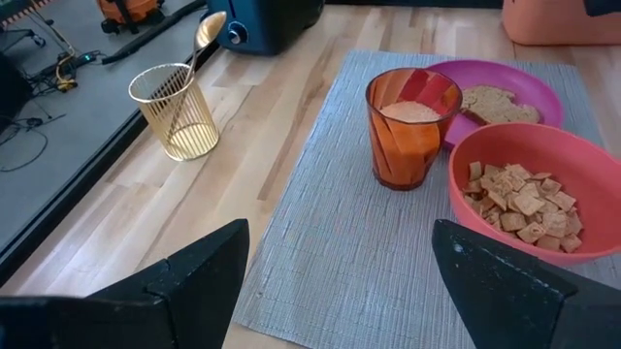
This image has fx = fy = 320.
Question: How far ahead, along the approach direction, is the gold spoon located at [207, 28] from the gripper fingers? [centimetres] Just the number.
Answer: 28.0

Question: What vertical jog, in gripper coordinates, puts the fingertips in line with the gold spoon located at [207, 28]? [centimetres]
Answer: 9.2 up

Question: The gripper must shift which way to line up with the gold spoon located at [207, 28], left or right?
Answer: left

